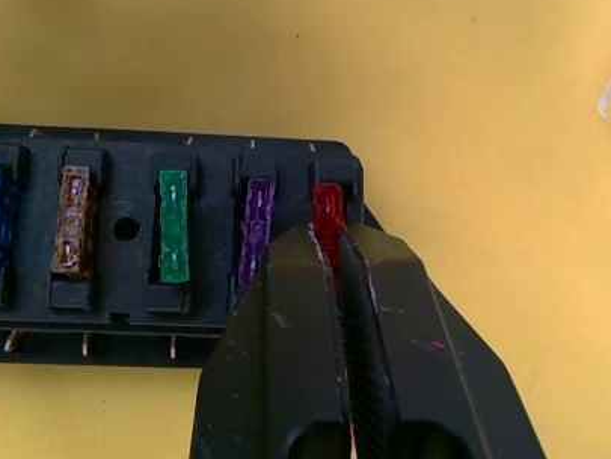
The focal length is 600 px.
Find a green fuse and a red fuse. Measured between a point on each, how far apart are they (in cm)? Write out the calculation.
Green fuse: at (172, 180), depth ≈ 11.3 cm
Red fuse: at (326, 195), depth ≈ 10.5 cm
Offset in the image plane ≈ 2.9 cm
Depth offset = 11.3 - 10.5 = 0.8 cm
Straight-line distance = √(offset in the image plane² + depth offset²) = √(2.9² + 0.8²) = 3.0 cm
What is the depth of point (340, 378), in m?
0.061
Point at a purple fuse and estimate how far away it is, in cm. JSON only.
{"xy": [260, 203], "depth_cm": 11.4}
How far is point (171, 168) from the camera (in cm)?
11.6
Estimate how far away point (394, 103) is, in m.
0.149
